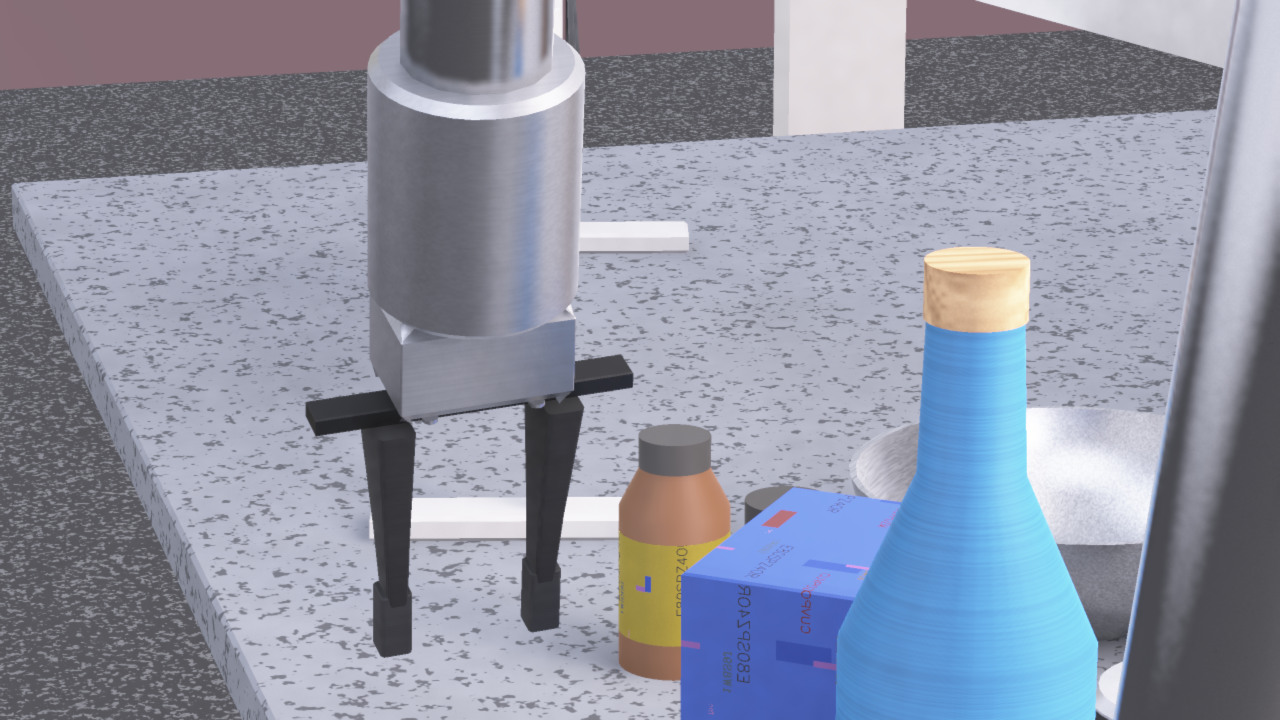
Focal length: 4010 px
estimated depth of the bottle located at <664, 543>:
164 cm.
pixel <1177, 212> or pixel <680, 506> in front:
Pixel <680, 506>.
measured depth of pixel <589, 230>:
231 cm.
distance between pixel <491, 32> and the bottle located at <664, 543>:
53 cm.
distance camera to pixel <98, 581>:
384 cm.
